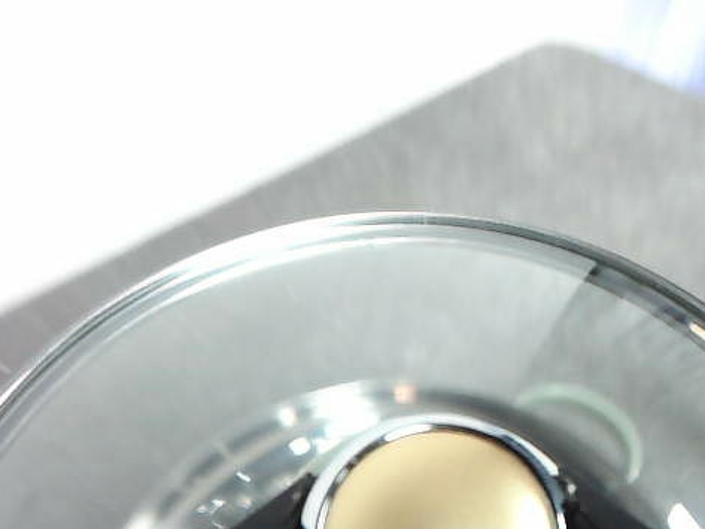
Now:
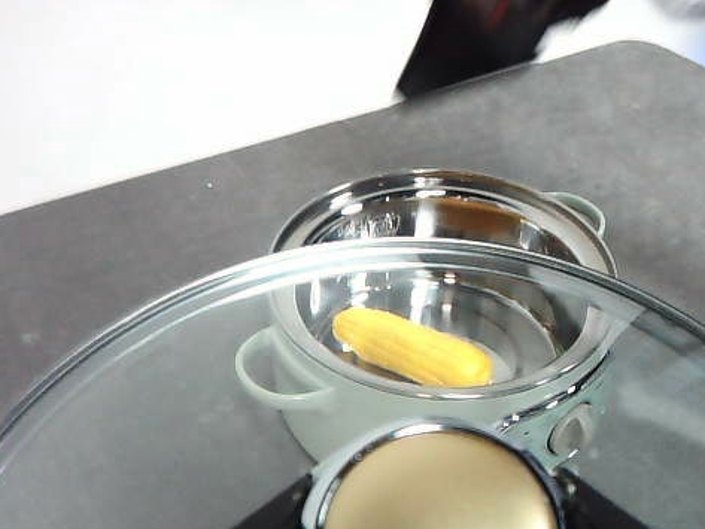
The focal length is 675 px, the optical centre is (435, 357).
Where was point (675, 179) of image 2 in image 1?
[651, 249]
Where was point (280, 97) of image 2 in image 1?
[97, 204]
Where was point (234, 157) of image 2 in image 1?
[42, 300]
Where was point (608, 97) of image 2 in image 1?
[540, 131]
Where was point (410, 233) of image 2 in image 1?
hidden
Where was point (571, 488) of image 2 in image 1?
on the gripper
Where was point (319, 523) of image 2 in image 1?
moved
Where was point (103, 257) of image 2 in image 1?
out of view
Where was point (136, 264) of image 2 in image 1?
out of view
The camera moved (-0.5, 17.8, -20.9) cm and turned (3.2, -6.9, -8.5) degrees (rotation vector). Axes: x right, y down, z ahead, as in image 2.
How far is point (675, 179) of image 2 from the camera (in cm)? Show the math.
Same point in image 1: (651, 249)
Lens distortion: small
Without the rotation = (651, 249) rotated by (-3.2, 6.9, 8.5) degrees = (754, 324)
Shift in y = 324 - 179 = 145 px
Pixels from centre = 324 - 357 = -33 px
Depth = (focal length * move down - pixels from centre * move ahead) / shift = (675 * 17.8 - (-33) * (-20.9)) / 145 = (12015 - 689.7) / 145 = 11325.3 / 145 = 78.1 cm
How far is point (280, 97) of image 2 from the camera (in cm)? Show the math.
Same point in image 1: (97, 204)
Lens distortion: small
Without the rotation = (97, 204) rotated by (-3.2, 6.9, 8.5) degrees = (218, 210)
Shift in y = 210 - 97 = 113 px
Pixels from centre = 210 - 357 = -147 px
Depth = (focal length * move down - pixels from centre * move ahead) / shift = (675 * 17.8 - (-147) * (-20.9)) / 113 = (12015 - 3072.3) / 113 = 8942.7 / 113 = 79.1 cm
